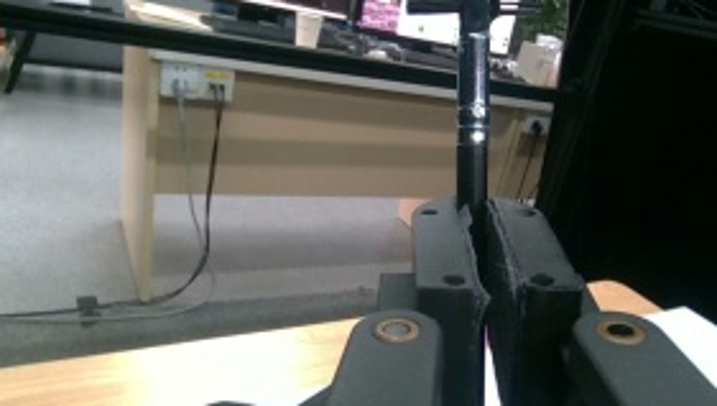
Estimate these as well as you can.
> How much is the distance from the stick @ (473, 98) to the point at (210, 151)?
A) 9.3 feet B) 2.7 feet C) 5.0 feet D) 17.4 feet
C
> Is the point at (340, 126) further back in the scene than the stick @ (473, 98)?
A) No B) Yes
B
> Is the point at (611, 261) farther from the camera than the point at (29, 72)?
A) Yes B) No
B
> What's the z-distance of the point at (672, 282) from the camera?
A) 8.4 feet B) 4.3 feet
B
> What's the distance from my viewpoint to the point at (21, 225)?
A) 10.8 feet B) 6.5 feet
B
